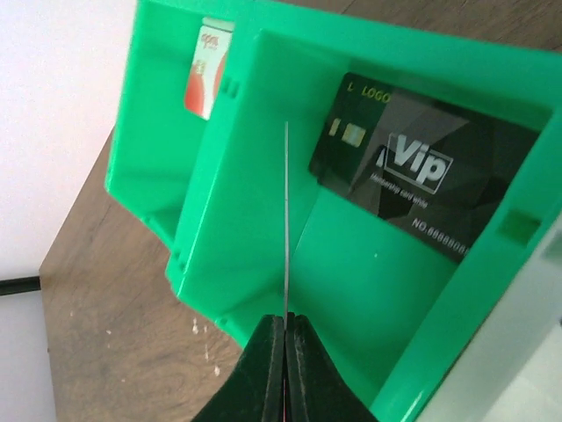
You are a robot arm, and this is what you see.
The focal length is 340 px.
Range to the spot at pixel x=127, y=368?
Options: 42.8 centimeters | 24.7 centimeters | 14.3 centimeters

42.8 centimeters

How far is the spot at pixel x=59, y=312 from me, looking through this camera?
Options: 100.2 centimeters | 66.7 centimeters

66.7 centimeters

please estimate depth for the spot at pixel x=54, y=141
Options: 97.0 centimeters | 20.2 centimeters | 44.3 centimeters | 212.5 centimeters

44.3 centimeters

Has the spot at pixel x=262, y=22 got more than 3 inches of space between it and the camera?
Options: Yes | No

Yes

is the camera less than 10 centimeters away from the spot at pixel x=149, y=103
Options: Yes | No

No

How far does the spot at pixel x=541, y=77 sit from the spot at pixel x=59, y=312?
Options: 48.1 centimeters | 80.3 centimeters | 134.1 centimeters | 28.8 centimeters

80.3 centimeters

